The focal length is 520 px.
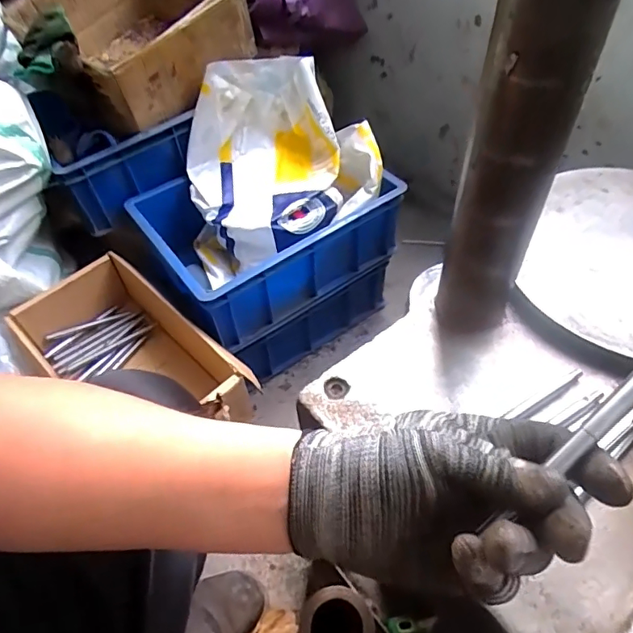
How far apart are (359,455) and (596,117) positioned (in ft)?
2.767

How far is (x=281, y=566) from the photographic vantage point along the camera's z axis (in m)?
0.777

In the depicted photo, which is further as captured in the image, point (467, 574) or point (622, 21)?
point (622, 21)

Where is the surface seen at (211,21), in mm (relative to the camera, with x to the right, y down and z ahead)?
(-160, -451, 791)

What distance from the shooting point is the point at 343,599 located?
0.631m

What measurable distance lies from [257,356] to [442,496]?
657 millimetres

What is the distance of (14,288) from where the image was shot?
823 millimetres

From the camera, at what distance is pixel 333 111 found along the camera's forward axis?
4.227 feet

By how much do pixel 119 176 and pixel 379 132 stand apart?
2.403 feet

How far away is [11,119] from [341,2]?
0.662 metres

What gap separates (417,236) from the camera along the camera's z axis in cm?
117.3

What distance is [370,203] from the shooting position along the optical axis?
831 millimetres

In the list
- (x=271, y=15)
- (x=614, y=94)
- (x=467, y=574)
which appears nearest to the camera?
(x=467, y=574)

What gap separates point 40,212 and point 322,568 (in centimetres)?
71.5

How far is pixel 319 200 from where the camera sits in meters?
0.878

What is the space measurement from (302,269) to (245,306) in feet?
0.357

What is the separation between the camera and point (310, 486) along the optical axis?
0.915ft

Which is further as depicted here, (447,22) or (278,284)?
(447,22)

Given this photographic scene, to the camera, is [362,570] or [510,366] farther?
[510,366]

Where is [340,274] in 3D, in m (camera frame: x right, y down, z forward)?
(0.041, -0.074, 0.911)

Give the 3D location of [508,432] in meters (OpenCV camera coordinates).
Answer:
(0.106, 0.064, 0.291)

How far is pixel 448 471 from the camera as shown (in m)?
0.258

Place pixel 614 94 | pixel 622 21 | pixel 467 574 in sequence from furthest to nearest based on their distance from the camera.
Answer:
pixel 614 94 → pixel 622 21 → pixel 467 574
